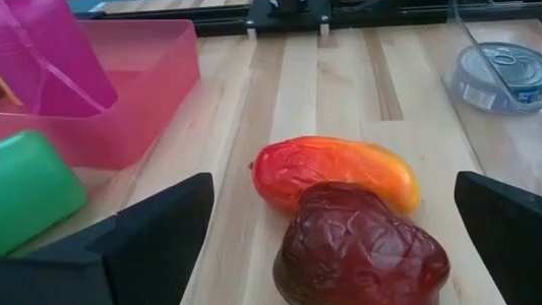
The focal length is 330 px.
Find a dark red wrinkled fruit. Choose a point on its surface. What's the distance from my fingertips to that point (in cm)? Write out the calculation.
Where the fingertips would meet: at (339, 185), depth ≈ 11.0 cm
Dark red wrinkled fruit: at (360, 260), depth ≈ 15.4 cm
Forward = object depth − fingertip depth = 15.4 − 11.0 = 4.4 cm
Right of the fingertips ≈ 1.4 cm
Down from the fingertips ≈ 4.3 cm
Straight-line distance = √(forward² + right² + down²) = √(4.4² + 1.4² + 4.3²) = 6.3 cm
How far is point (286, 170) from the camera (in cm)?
22.8
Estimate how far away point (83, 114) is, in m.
0.28
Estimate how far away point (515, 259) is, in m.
0.08
